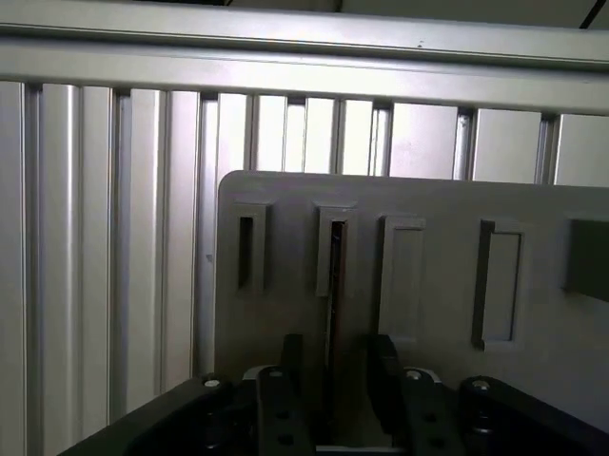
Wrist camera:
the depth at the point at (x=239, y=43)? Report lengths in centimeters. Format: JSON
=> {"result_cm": 16.9}
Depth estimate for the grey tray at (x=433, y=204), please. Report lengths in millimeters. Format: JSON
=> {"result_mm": 166}
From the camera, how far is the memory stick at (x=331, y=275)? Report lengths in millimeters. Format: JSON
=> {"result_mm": 155}
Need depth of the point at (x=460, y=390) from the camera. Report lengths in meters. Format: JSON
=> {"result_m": 0.109}
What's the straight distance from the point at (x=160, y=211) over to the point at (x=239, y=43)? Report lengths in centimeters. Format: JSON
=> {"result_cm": 8.5}
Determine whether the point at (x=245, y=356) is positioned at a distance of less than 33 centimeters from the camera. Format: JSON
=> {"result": true}
